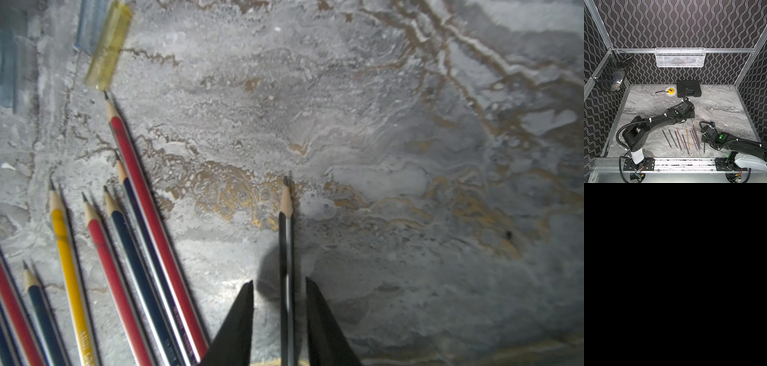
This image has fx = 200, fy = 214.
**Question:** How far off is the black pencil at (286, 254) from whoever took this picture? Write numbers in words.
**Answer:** Ten centimetres

